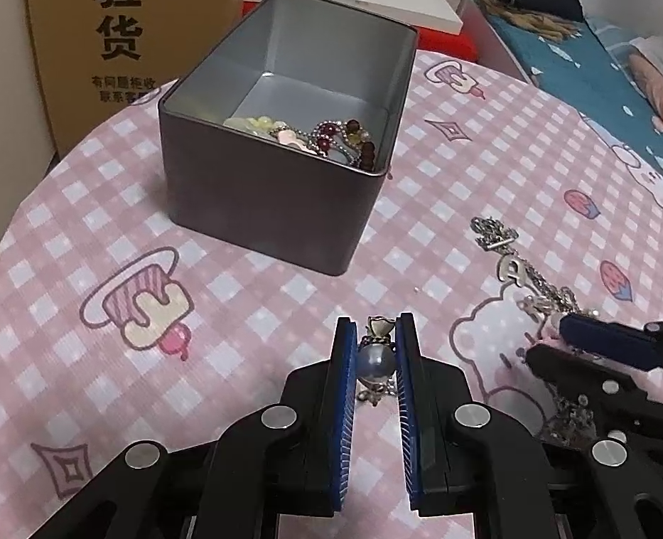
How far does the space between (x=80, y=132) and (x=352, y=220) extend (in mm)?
1007

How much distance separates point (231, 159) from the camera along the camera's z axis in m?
0.16

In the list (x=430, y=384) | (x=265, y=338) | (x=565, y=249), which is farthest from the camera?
(x=565, y=249)

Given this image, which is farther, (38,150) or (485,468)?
(38,150)

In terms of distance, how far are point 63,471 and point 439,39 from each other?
52.93 inches

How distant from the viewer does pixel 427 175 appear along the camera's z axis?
0.853 ft

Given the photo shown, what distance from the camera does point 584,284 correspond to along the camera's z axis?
23.8 cm

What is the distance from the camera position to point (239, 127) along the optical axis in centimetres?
23.8

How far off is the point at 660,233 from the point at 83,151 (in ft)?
1.38

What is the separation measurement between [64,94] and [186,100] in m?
0.89

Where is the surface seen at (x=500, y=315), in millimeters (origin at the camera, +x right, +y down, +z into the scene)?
(86, 25, 214)

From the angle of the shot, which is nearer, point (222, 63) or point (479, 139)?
point (222, 63)

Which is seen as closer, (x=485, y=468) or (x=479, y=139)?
(x=485, y=468)

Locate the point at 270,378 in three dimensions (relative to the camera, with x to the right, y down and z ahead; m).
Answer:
(-0.025, 0.045, 0.176)

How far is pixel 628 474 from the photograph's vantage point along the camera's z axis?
56mm

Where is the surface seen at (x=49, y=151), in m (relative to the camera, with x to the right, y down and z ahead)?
(-0.735, -0.280, 0.931)

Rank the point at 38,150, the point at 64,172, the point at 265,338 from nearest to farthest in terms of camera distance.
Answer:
1. the point at 265,338
2. the point at 64,172
3. the point at 38,150

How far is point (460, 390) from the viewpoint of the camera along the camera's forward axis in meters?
0.09

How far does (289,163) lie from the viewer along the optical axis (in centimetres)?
15.8

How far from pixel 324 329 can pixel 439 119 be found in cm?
18.6

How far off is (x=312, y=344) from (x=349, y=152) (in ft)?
0.39

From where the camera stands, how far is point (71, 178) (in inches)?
8.11

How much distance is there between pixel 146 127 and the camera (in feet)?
0.78
